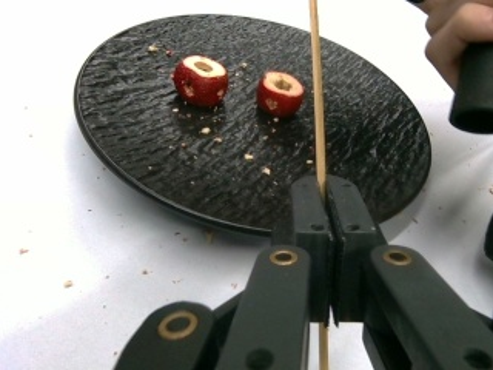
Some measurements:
Tell me the width of the red slice located at (x=199, y=73) in the real world. Round it. Answer in a sentence. -> A gripper closing on the red slice located at (x=199, y=73) needs an opening of about 3 centimeters.
Camera-wise, the red slice located at (x=199, y=73) or the black plate, which is closer? Answer in a sentence. -> Looking at the red slice located at (x=199, y=73) and the black plate, what sits nearer the lens is the black plate.
